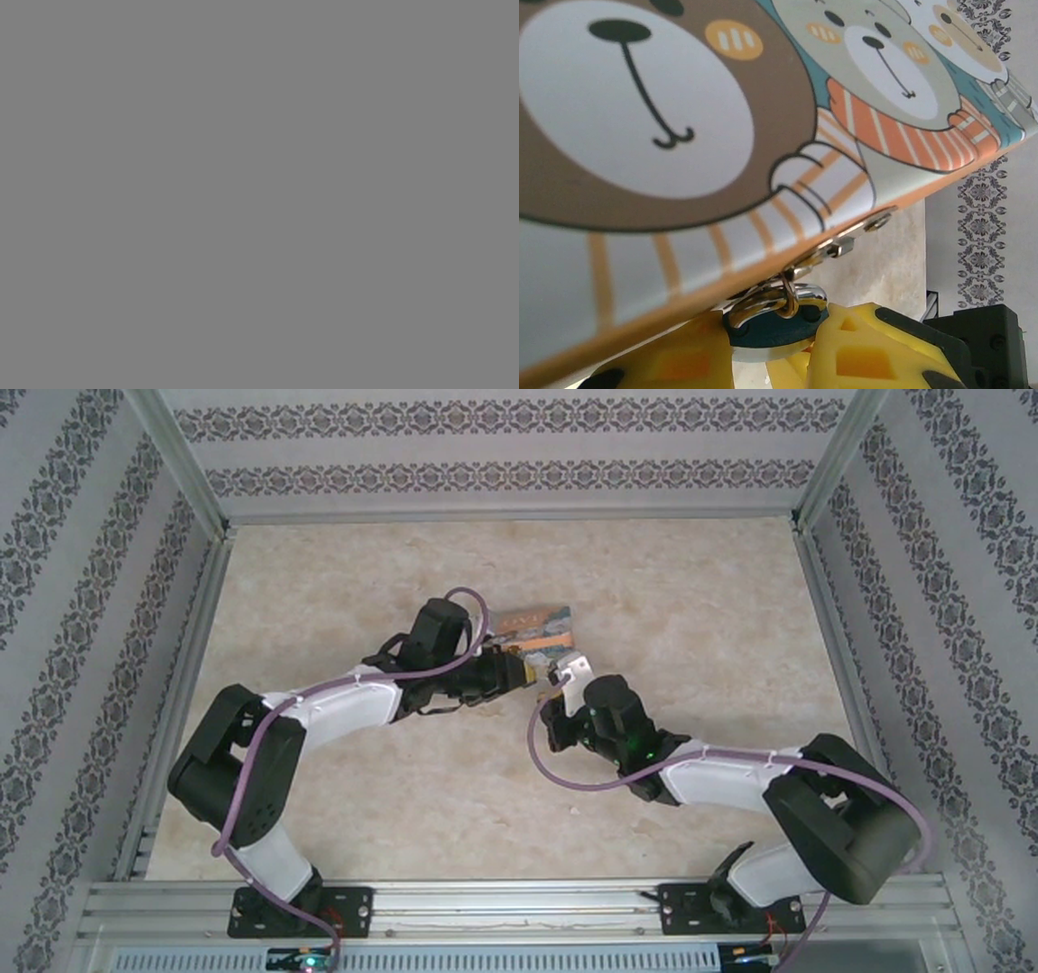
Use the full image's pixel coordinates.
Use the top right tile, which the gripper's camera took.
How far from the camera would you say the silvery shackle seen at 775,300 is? roughly 81 millimetres
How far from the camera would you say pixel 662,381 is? roughly 60 millimetres
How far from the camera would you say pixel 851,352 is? roughly 71 millimetres
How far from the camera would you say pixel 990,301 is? roughly 612 millimetres
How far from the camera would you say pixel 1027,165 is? roughly 550 millimetres
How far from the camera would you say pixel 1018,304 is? roughly 589 millimetres
